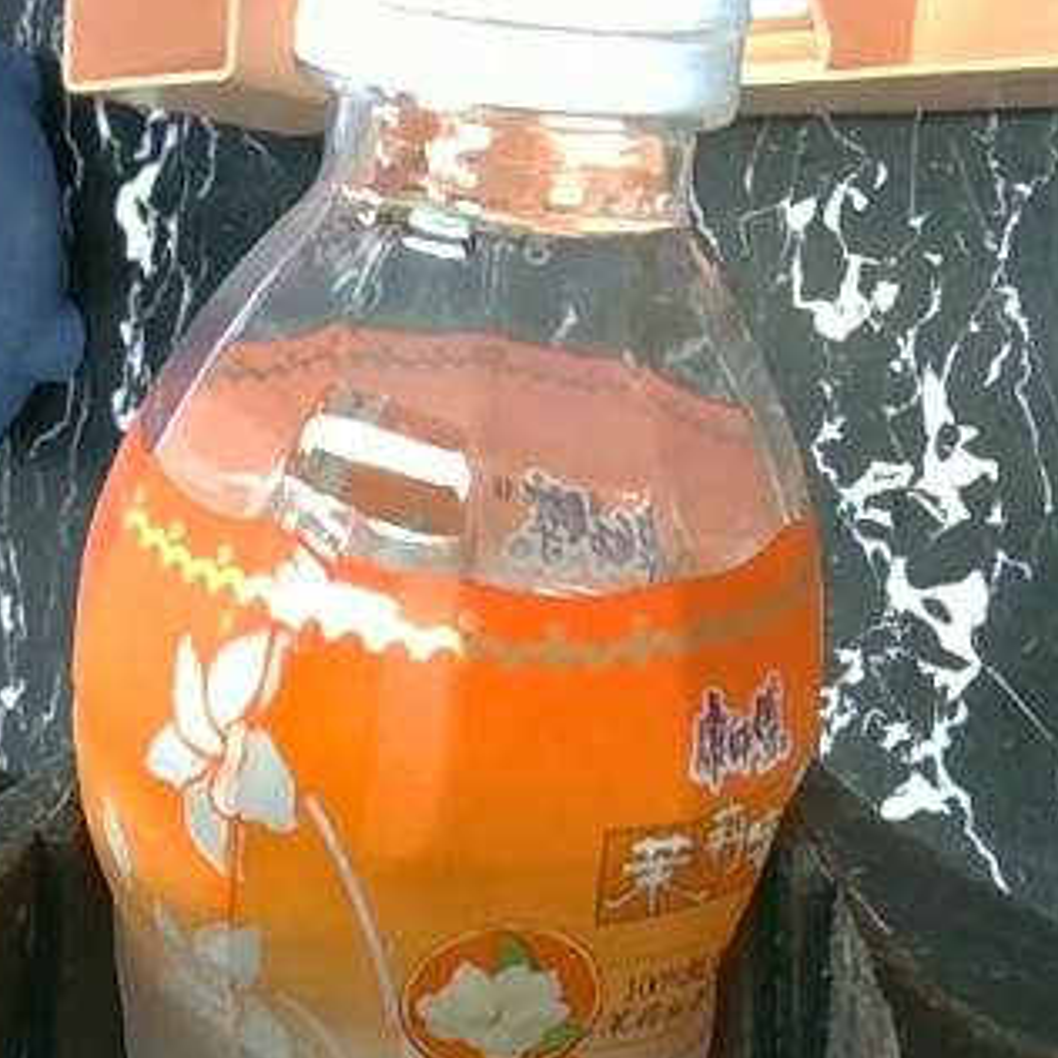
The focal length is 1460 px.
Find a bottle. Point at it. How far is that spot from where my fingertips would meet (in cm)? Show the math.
Where the fingertips would meet: at (433, 738), depth ≈ 14.9 cm
Bottle: at (446, 664), depth ≈ 9.0 cm
Ahead = object depth - fingertip depth = 9.0 - 14.9 = -5.9 cm
Right of the fingertips ≈ 0.4 cm
Down from the fingertips ≈ -1.1 cm
Straight-line distance = sqrt(ahead^2 + right^2 + down^2) = sqrt((-5.9)^2 + 0.4^2 + (-1.1)^2) = 6.0 cm
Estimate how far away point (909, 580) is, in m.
0.374
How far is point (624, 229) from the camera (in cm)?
9.8
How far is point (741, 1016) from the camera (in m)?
0.117
